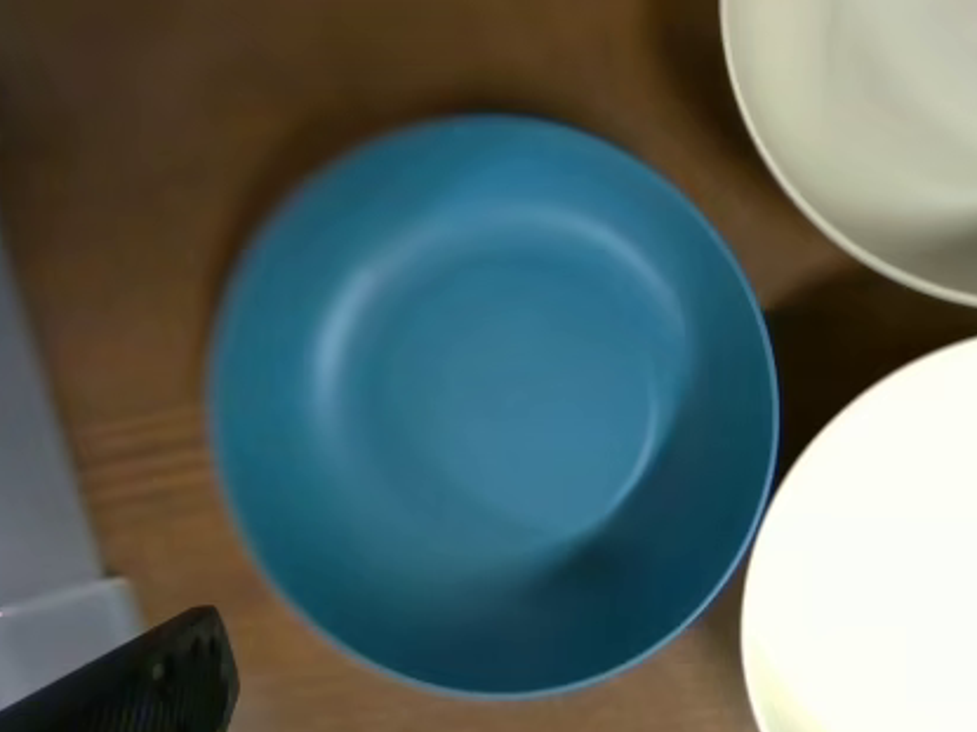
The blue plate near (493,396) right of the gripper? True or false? False.
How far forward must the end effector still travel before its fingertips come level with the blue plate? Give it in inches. 8.2 inches.
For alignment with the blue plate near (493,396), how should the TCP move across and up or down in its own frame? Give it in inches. Left: 1.7 inches and down: 2.7 inches.
